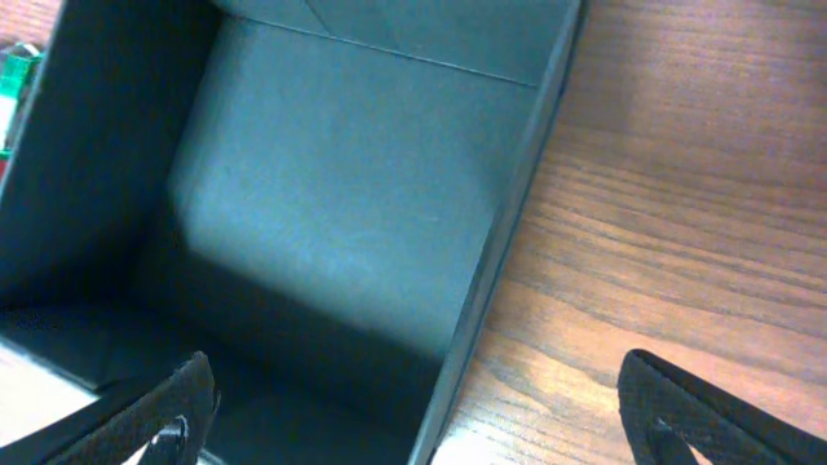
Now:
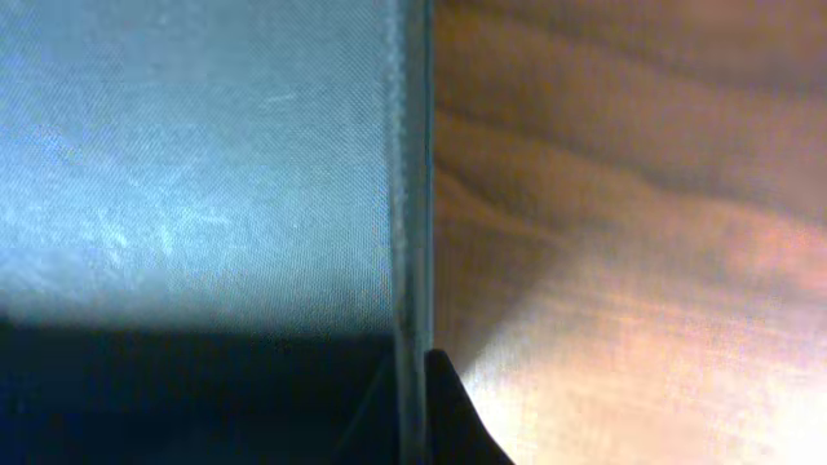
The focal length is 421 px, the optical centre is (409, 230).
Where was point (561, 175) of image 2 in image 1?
[542, 367]
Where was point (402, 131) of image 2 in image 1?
[452, 331]
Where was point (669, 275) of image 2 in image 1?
[609, 437]
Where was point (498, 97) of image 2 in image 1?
[507, 320]
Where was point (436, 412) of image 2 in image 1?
on the gripper
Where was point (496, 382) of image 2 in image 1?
out of view
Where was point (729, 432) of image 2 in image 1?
out of view
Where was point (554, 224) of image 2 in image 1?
[539, 396]
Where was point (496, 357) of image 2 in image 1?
out of view
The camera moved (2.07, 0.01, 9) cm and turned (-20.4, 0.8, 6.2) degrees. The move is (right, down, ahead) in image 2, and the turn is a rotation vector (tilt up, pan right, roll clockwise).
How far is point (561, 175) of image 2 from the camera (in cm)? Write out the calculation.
Same point in image 1: (542, 367)
Lens distortion: small
With the camera's turn undone = (542, 367) rotated by (20.4, -0.8, -6.2) degrees = (535, 199)
Parallax in x = 535 - 561 = -26 px
Pixels from centre = 535 - 409 = 126 px
Depth = (focal length * move right - pixels from centre * move ahead) / parallax = (421 * 2.07 - 126 * 9) / (-26) = (871.47 - 1134) / (-26) = -262.53 / (-26) = 10.1 cm
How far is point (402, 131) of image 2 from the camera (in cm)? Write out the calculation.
Same point in image 1: (452, 331)
Lens distortion: small
With the camera's turn undone = (452, 331) rotated by (20.4, -0.8, -6.2) degrees = (448, 174)
Parallax in x = 448 - 402 = 46 px
Pixels from centre = 448 - 409 = 39 px
Depth = (focal length * move right - pixels from centre * move ahead) / parallax = (421 * 2.07 - 39 * 9) / 46 = (871.47 - 351) / 46 = 520.47 / 46 = 11.3 cm
